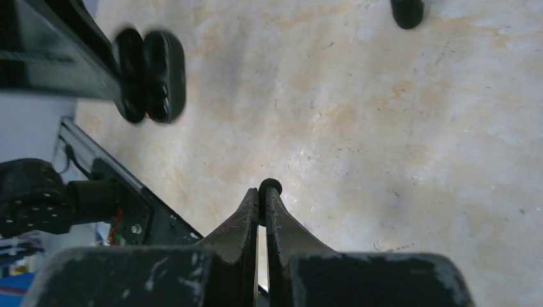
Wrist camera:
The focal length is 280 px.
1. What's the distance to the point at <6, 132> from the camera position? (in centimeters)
Around 54.1 cm.
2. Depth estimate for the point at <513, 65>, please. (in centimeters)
The camera is 16.4 cm from the point at <513, 65>.
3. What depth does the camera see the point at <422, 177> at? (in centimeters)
The camera is 19.0 cm from the point at <422, 177>.
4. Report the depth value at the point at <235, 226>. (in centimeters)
I'd say 9.2 cm.
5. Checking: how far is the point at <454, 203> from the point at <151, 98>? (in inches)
I get 8.5 in.
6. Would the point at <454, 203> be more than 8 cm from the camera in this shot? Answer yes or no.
yes
